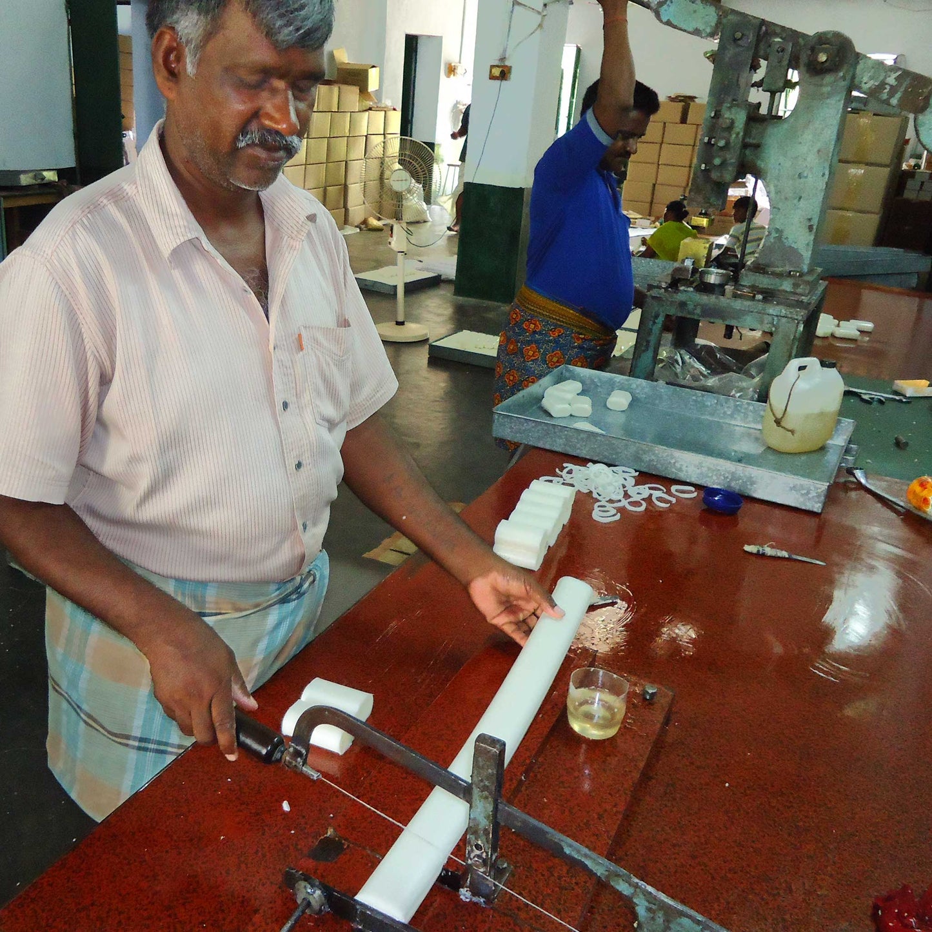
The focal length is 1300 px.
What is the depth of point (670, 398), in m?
3.133
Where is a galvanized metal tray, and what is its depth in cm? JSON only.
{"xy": [676, 438], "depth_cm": 297.8}
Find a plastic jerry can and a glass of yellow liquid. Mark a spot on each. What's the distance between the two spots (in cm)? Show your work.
Plastic jerry can: pixel (802, 406), depth ≈ 279.7 cm
Glass of yellow liquid: pixel (596, 702), depth ≈ 201.6 cm
Offset in the image plane ≈ 71.7 cm
Depth offset = 279.7 - 201.6 = 78.1 cm
Straight-line distance = √(offset in the image plane² + depth offset²) = √(71.7² + 78.1²) = 106.0 cm
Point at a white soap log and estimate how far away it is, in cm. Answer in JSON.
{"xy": [496, 722], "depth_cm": 186.4}
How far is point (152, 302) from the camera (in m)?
2.044
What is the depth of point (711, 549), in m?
2.547
